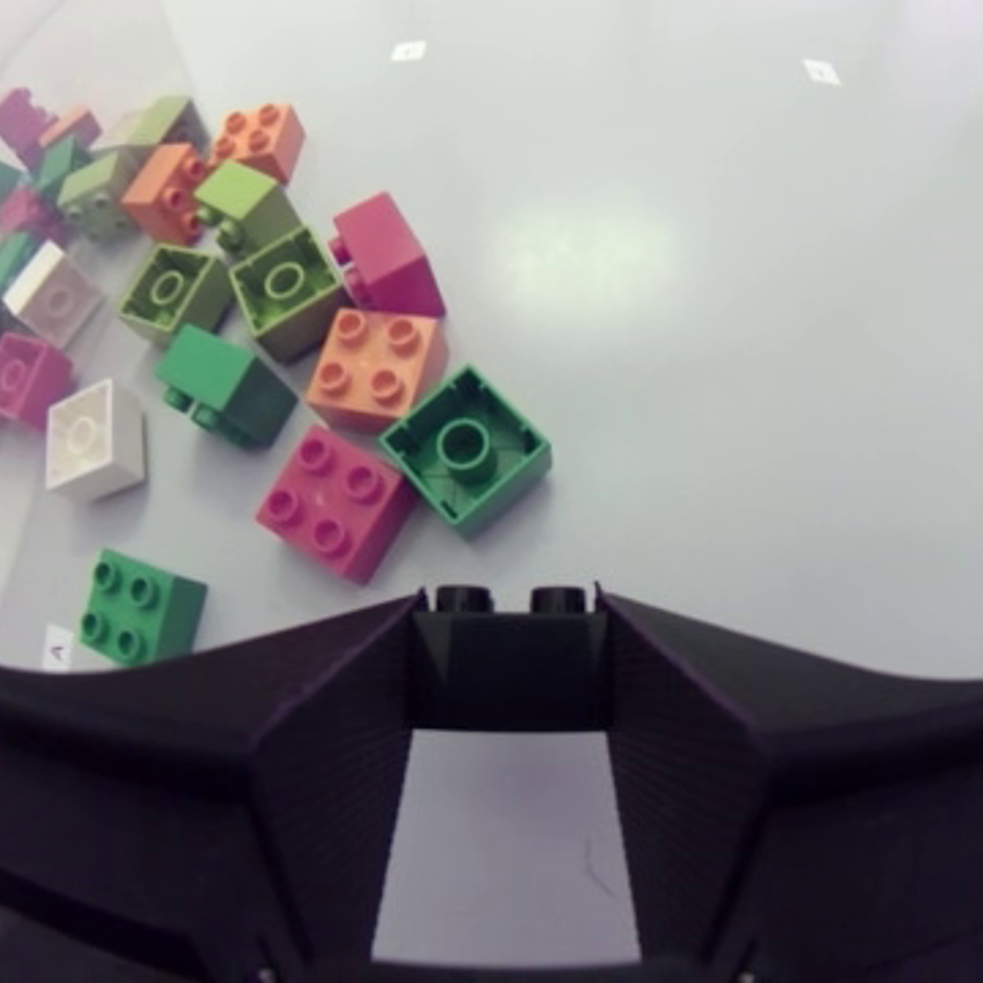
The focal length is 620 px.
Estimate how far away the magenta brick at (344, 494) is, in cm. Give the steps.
Actual span: about 3.0 cm
Edge pixels: (307, 554), (369, 455)
Apparent span = sqrt((369 - 307)^2 + (554 - 455)^2) = 117 px
Depth = focal length * actual span / apparent span = 620 * 3.0 / 117 = 15.9 cm
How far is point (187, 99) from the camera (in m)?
0.212
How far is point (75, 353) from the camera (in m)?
0.197
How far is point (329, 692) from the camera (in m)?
0.058
